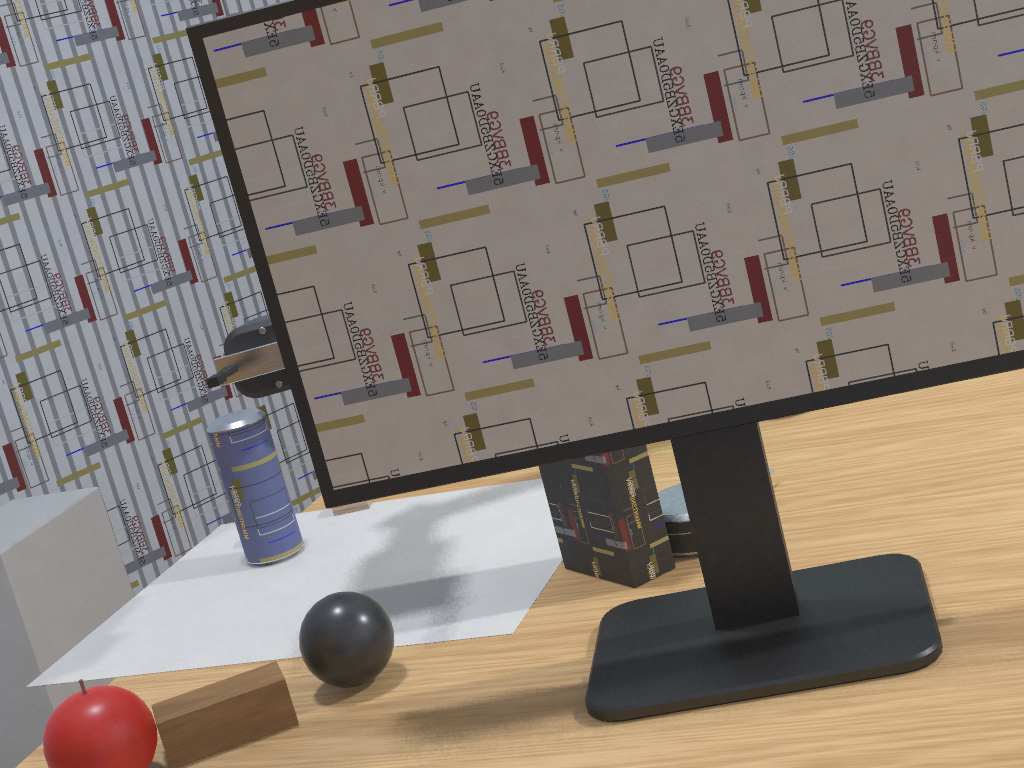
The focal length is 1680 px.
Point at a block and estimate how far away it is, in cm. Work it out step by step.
Position in the image: (224, 714)
Edge pixels: (160, 737), (288, 692)
Size in pixels = sqrt((288 - 160)^2 + (737 - 692)^2) = 136 px
Physical size ≈ 8.9 cm
Depth = focal length * physical size / size in pixels = 1680 * 8.9 / 136 = 109.9 cm
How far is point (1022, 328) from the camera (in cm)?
100.2
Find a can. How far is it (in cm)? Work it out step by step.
Position in the image: (255, 487)
Edge pixels: (233, 412), (278, 562)
Size in pixels = sqrt((278 - 233)^2 + (562 - 412)^2) = 157 px
Physical size ≈ 13.9 cm
Depth = focal length * physical size / size in pixels = 1680 * 13.9 / 157 = 148.7 cm
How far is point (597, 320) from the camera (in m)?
1.035
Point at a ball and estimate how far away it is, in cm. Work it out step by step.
Position in the image: (346, 639)
Edge pixels: (346, 591), (346, 687)
Size in pixels = 687 - 591 = 96 px
Physical size ≈ 6.6 cm
Depth = focal length * physical size / size in pixels = 1680 * 6.6 / 96 = 115.5 cm
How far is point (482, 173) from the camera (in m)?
1.020
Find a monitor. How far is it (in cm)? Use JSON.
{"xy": [635, 269], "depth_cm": 102.4}
